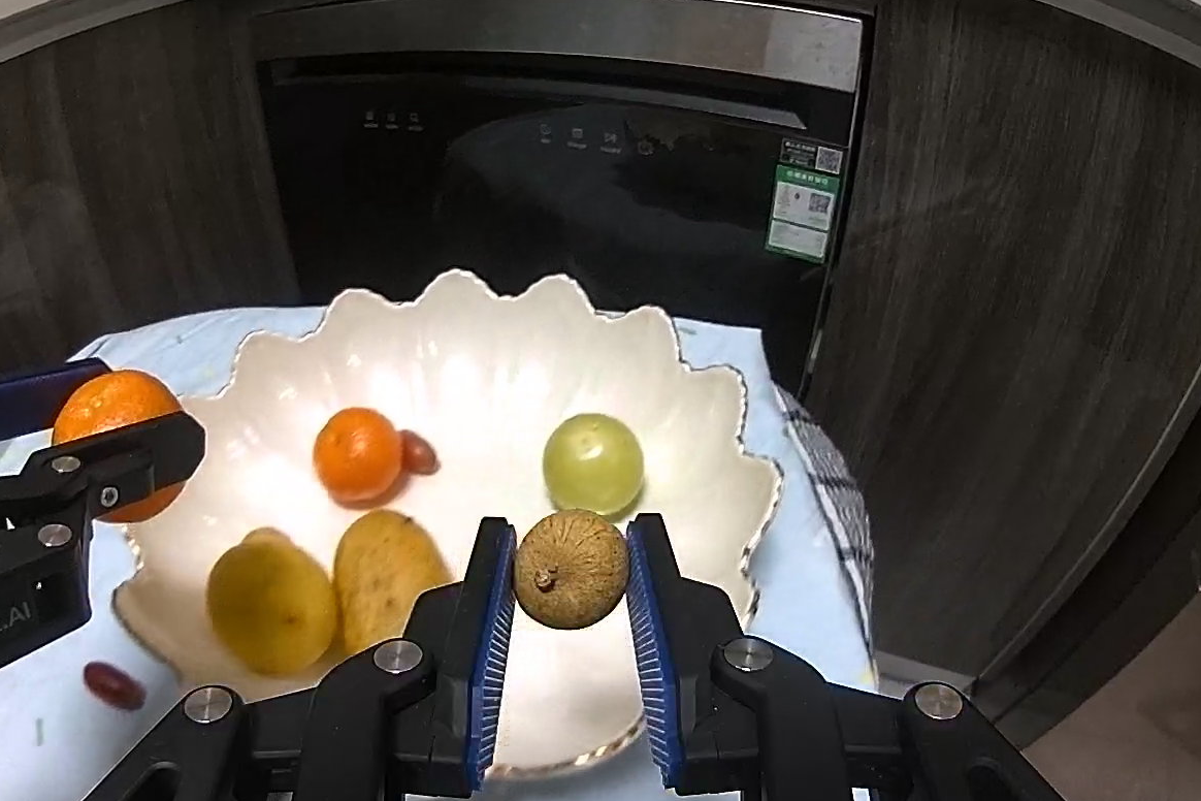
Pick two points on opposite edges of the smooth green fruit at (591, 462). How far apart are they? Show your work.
Real size ≈ 4.5 cm
Opposite edges: (544, 454), (643, 472)
Apparent size = sqrt((643 - 544)^2 + (472 - 454)^2) = 101 px
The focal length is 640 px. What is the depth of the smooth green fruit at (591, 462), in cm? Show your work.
Distance from the camera = focal length * real size / apparent size = 640 * 4.5 / 101 = 28.5 cm
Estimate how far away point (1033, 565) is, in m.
0.459
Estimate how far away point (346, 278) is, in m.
0.691
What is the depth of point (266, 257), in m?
0.727
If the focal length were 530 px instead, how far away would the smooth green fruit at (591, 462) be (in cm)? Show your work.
Distance from the camera = focal length * real size / apparent size = 530 * 4.5 / 101 = 23.6 cm
